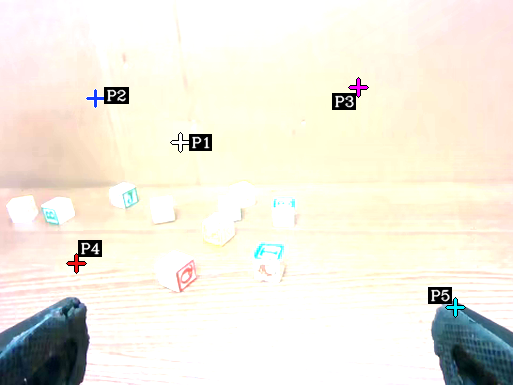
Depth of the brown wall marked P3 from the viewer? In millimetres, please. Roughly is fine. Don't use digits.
five hundred fifty-six millimetres
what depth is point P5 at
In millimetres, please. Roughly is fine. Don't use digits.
eighty-five millimetres
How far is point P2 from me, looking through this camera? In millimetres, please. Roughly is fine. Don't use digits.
six hundred sixteen millimetres
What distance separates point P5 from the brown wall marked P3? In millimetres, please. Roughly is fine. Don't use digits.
five hundred twenty-five millimetres
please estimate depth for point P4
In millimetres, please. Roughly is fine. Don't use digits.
four hundred fifty-two millimetres
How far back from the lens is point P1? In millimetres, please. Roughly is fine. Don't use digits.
six hundred thirty-one millimetres
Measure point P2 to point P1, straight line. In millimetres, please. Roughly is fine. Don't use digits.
one hundred sixty-five millimetres
